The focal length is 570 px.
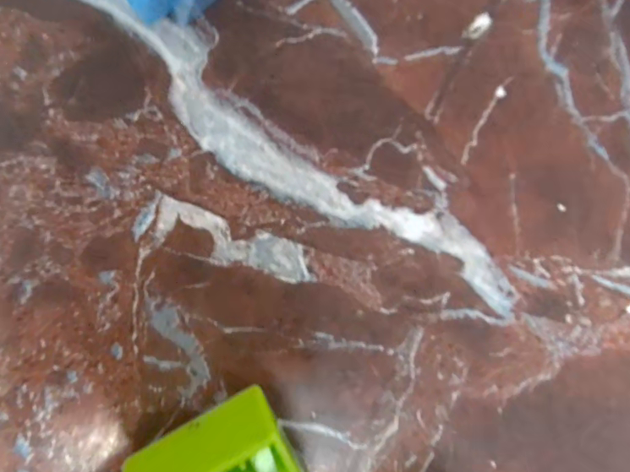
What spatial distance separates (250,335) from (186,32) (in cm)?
5.8

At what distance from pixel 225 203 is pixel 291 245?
0.016 m

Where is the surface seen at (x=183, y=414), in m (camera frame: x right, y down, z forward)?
(-0.029, 0.035, 0.118)

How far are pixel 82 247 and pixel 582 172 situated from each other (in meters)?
0.104

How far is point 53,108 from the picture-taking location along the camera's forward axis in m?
0.099

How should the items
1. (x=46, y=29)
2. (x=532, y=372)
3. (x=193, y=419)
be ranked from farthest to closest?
1. (x=532, y=372)
2. (x=193, y=419)
3. (x=46, y=29)

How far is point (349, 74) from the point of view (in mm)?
114

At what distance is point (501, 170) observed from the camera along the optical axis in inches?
5.02

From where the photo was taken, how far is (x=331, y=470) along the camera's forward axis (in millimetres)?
131

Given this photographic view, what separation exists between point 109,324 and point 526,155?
3.60 inches

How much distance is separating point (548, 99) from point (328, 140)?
46 mm

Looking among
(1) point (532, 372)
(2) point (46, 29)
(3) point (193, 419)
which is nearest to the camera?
(2) point (46, 29)

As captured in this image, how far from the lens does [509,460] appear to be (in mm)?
142

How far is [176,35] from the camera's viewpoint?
10.4 cm

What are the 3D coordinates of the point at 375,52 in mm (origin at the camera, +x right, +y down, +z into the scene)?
(10, -33, 115)

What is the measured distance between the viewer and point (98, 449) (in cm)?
11.5

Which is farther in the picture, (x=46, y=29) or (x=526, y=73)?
(x=526, y=73)

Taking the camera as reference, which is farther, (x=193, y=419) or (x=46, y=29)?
(x=193, y=419)

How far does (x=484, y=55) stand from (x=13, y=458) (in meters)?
0.123

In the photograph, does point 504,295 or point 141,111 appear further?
point 504,295

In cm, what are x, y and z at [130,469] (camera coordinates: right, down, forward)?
(-3.7, 4.3, 10.8)

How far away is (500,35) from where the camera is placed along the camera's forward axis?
0.122m

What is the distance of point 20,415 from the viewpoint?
0.356 feet
